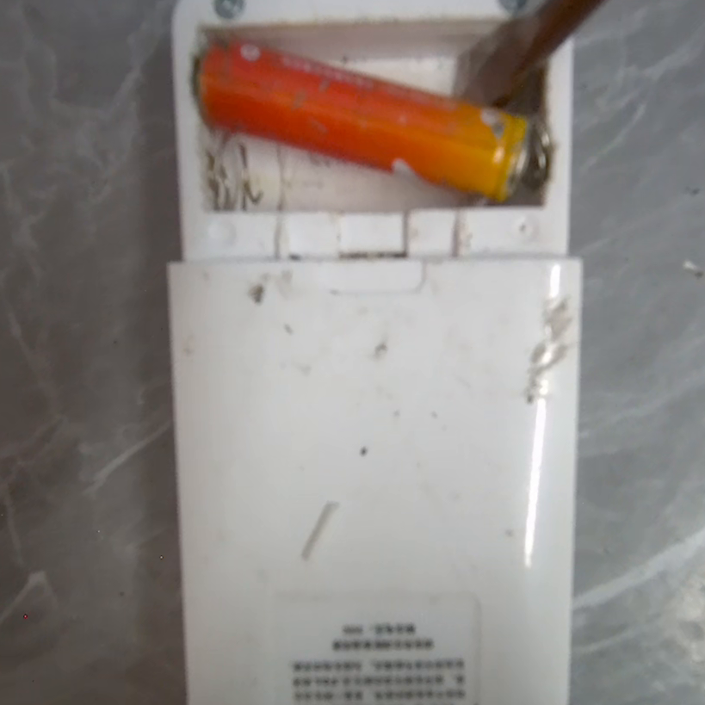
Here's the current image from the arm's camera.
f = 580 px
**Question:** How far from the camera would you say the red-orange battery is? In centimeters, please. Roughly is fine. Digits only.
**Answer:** 7

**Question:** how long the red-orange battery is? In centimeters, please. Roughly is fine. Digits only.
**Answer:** 5

